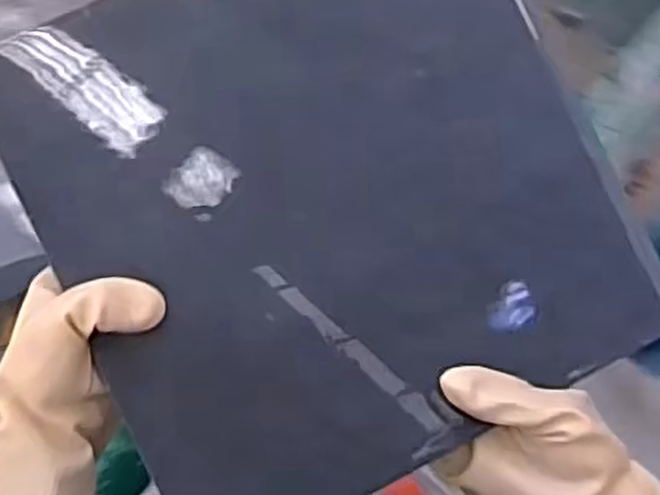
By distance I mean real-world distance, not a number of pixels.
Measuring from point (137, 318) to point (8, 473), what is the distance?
9.6cm

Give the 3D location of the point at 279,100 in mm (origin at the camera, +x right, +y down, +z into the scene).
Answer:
(-29, -81, 439)

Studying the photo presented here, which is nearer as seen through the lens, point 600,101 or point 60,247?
point 60,247

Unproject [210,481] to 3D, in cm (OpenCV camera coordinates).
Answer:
(-6.4, 12.3, 43.0)

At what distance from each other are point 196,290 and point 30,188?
4.09 inches

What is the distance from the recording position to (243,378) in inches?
17.09

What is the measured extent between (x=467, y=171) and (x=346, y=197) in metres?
0.067

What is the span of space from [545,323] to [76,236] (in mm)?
258

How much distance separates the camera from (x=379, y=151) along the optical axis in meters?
0.445

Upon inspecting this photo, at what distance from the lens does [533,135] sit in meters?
0.457

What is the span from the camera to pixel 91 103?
413 mm

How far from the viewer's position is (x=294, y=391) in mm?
438

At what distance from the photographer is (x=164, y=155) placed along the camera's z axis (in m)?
0.425

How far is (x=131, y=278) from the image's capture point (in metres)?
0.417

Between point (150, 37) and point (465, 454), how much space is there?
0.288 m

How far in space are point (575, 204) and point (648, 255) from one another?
0.053 meters

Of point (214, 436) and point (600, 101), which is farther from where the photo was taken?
point (600, 101)

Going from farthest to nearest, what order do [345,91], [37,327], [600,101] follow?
[600,101] > [345,91] > [37,327]

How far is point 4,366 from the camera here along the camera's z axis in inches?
15.73

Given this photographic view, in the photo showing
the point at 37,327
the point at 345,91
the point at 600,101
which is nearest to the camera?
the point at 37,327

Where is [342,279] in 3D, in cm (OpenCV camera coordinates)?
(0.5, 1.7, 44.6)

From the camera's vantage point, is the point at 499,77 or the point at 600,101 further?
the point at 600,101

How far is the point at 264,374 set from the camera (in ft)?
1.429
